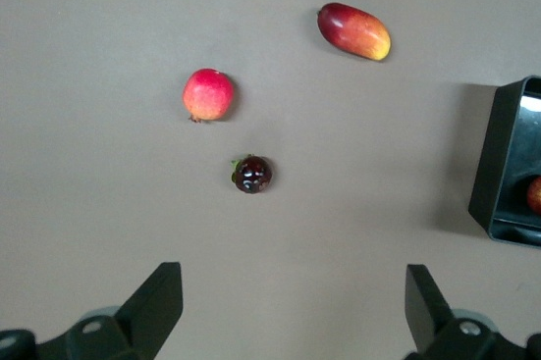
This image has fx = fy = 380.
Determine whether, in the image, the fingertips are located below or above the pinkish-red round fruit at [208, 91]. below
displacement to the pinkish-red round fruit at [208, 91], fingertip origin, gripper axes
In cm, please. left 15.2 / up 9.9 / forward 41.1
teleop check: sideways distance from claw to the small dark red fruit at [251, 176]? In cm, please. left 9.3
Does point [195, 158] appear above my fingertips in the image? yes
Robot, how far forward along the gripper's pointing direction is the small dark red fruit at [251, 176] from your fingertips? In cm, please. 42.9
